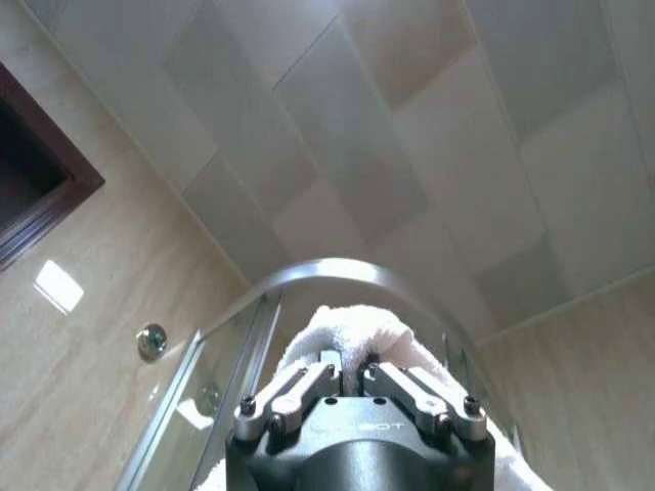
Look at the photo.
I want to know how far the point at (93, 92) is from the point at (261, 258). Answer in feet. 2.8 feet
I want to know how far the point at (500, 283) is from the point at (501, 224). Answer in feet. 0.7 feet
I want to know how far the point at (110, 77) is from the point at (550, 86). Answer in feet. 5.2 feet
Quick one: depth of the point at (110, 77)? Answer in feet. 4.2 feet
Estimate how far from the lens the point at (191, 271) is. Answer in feet. 4.7 feet
Quick sanity check: the point at (261, 258) more than 3 feet out from the camera? Reply YES or NO. YES
